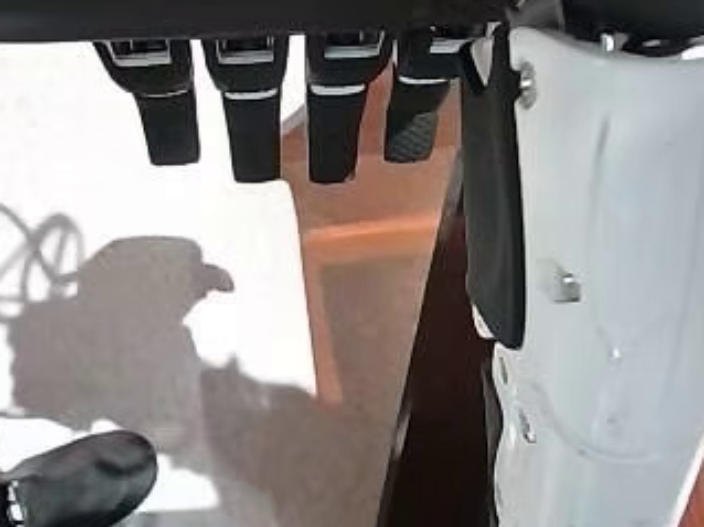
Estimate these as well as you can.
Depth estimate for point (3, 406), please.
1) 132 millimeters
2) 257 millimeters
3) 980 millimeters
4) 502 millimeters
4
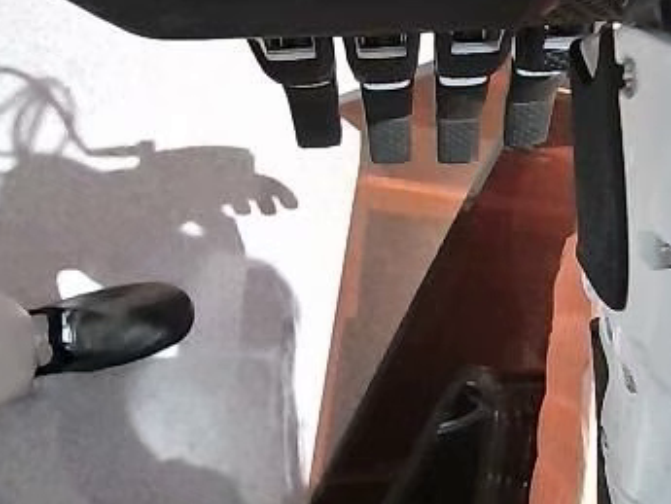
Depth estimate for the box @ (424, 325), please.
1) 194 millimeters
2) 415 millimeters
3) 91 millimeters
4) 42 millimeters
2
